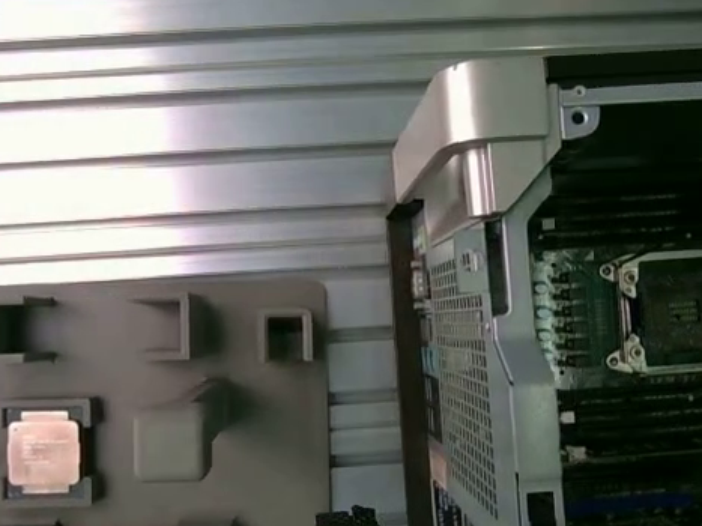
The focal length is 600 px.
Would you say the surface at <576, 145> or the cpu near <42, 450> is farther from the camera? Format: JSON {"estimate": "cpu near <42, 450>"}
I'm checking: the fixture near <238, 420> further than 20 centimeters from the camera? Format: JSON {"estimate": true}
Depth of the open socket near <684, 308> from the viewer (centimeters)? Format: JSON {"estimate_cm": 37.9}
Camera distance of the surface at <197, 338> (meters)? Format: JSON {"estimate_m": 0.349}
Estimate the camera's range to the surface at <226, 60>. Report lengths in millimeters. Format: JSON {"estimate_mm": 392}
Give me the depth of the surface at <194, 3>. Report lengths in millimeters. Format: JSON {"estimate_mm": 394}
